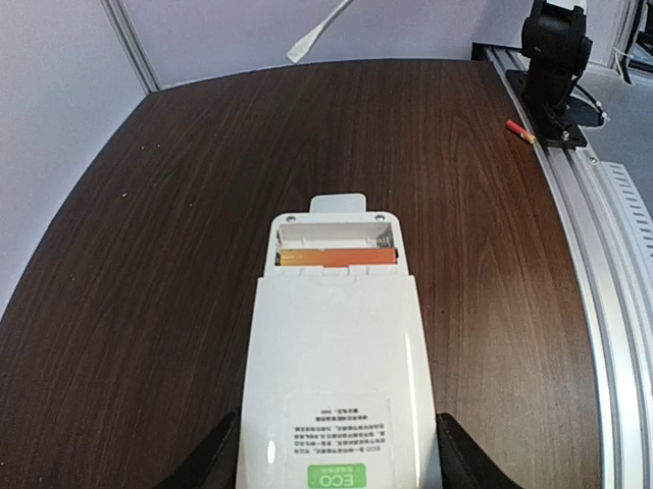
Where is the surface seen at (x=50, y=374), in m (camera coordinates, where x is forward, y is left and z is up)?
(0.271, 0.312, -0.131)

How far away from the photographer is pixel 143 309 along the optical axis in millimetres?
303

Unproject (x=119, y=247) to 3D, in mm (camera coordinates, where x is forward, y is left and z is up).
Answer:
(359, 260, 9)

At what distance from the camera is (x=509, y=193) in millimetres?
321

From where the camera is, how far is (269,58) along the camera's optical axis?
1.977 feet

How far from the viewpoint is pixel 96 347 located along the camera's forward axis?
0.931 ft

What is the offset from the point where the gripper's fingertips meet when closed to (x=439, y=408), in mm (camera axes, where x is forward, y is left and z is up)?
(126, -72, -55)

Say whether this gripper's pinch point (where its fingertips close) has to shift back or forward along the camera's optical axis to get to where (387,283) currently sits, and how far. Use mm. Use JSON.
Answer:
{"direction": "forward", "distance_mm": 21}

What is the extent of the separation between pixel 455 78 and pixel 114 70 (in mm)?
666

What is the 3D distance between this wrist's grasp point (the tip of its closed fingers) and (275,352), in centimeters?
3.1

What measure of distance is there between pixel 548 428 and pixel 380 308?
197mm

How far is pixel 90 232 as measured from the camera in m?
0.39

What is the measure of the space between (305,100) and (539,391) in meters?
0.47

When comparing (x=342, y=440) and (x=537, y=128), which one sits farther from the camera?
(x=537, y=128)

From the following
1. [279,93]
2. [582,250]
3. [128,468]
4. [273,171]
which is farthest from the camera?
[279,93]

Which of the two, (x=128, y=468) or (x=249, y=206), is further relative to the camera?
(x=249, y=206)

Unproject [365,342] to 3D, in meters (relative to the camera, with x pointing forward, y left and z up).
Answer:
(0.100, -0.009, -0.026)

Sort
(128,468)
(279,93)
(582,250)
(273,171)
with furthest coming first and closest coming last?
(279,93) > (273,171) > (582,250) > (128,468)

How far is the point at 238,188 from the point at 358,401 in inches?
13.15

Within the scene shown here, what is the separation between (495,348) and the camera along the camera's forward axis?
0.776 ft

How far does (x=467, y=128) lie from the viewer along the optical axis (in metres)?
0.39

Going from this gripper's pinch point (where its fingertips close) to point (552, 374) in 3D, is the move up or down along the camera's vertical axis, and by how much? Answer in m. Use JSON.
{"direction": "down", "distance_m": 0.038}

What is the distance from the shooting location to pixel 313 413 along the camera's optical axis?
0.09 meters

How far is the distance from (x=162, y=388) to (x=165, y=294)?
0.312ft

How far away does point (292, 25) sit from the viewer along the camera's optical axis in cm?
54.2

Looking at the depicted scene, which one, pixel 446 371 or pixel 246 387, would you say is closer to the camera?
pixel 246 387

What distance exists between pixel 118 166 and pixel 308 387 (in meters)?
0.54
